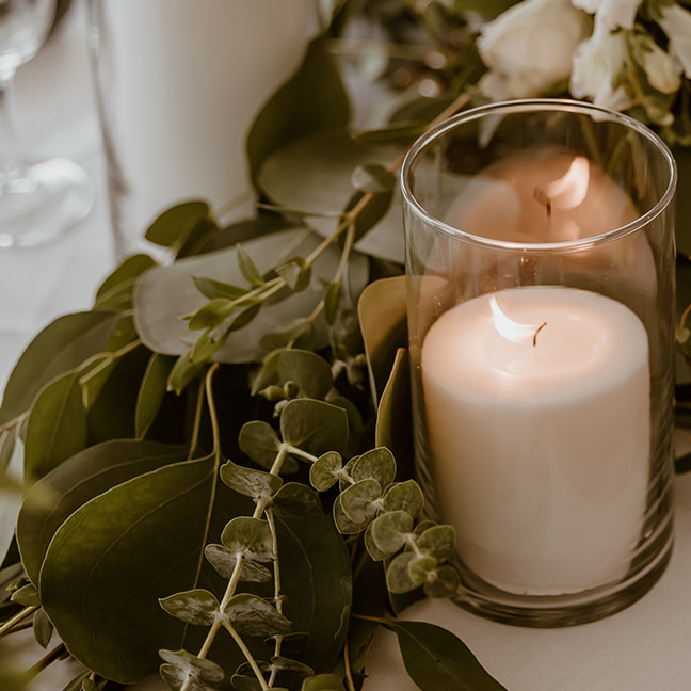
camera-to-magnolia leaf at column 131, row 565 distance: 79 centimetres
